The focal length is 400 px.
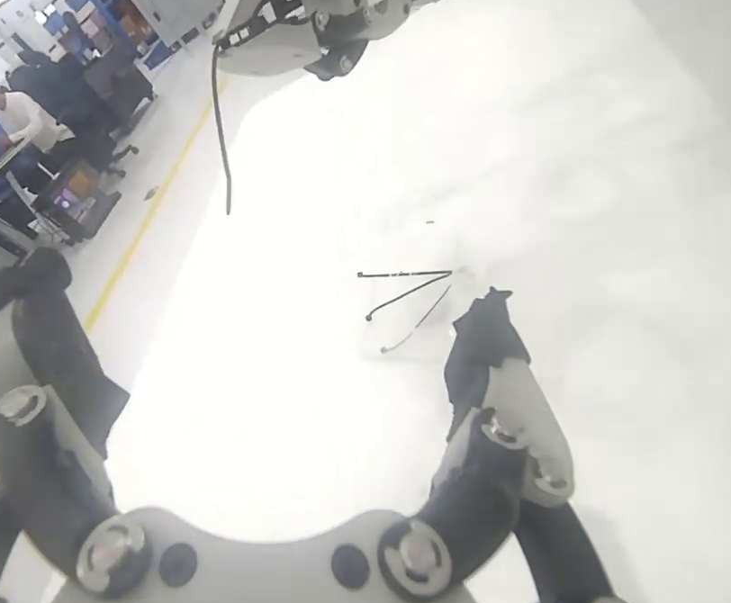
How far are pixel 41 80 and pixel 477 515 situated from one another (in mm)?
4147

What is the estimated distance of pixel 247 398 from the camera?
391mm

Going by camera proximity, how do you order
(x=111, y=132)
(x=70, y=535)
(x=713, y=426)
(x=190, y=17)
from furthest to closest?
(x=190, y=17)
(x=111, y=132)
(x=713, y=426)
(x=70, y=535)

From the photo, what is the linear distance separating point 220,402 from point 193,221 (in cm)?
198.3

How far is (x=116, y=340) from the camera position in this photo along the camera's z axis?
1.78m

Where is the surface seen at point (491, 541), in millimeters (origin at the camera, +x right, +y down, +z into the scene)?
(19, 39, 75)

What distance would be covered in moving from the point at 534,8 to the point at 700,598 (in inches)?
23.82

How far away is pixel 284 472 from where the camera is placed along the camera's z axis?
13.16 inches

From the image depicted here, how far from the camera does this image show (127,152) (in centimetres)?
320.7

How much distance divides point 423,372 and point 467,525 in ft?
0.87

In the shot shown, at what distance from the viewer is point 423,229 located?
42.5 cm

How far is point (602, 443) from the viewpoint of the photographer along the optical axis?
0.900 feet

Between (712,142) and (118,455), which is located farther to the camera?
(118,455)

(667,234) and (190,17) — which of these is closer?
(667,234)

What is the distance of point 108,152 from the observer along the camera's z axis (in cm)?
303.5

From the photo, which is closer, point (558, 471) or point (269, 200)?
point (558, 471)

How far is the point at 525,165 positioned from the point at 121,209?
309.9 cm

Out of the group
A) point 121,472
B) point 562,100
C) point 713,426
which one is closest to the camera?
point 713,426

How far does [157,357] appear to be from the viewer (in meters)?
0.49

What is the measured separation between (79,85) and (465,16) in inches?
152.90

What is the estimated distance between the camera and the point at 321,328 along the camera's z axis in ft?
1.33

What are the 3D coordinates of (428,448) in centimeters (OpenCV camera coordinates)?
(3.8, 10.2, 30.5)

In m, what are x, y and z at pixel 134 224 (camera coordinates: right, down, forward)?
(-1.580, -0.527, 2.435)
